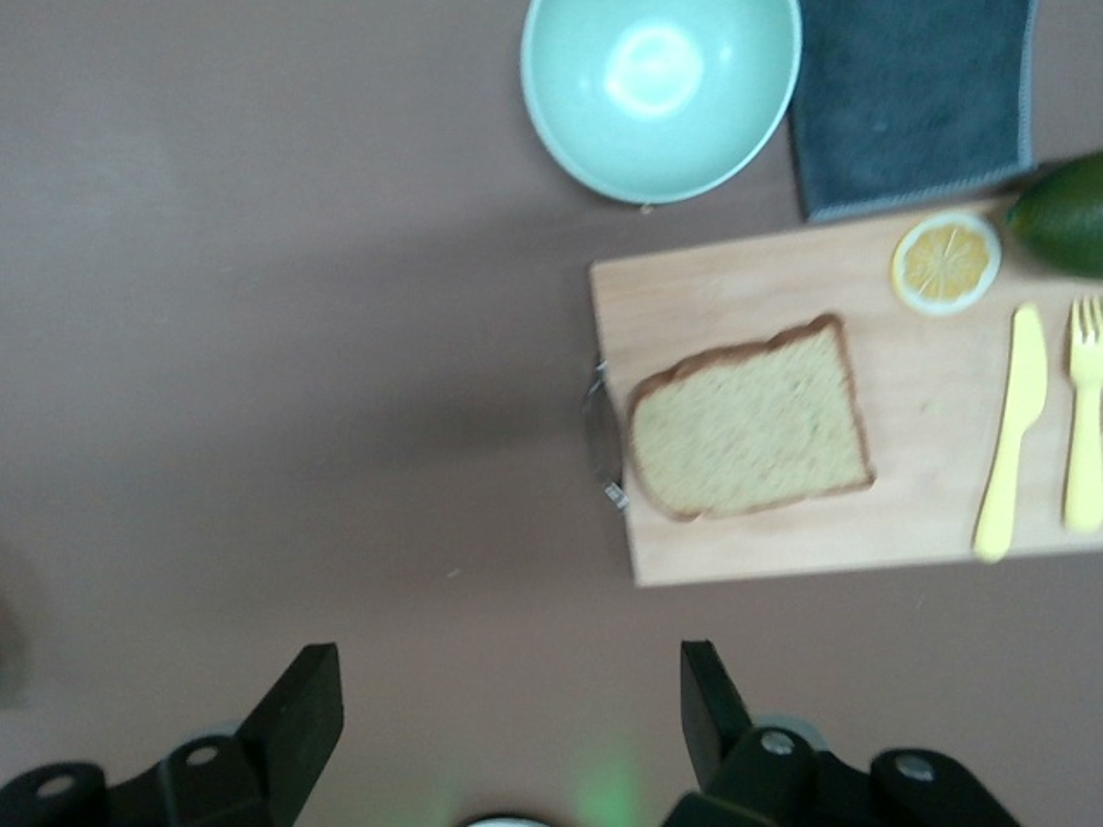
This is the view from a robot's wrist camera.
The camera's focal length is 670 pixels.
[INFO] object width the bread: 0.14m
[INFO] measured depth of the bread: 0.42m
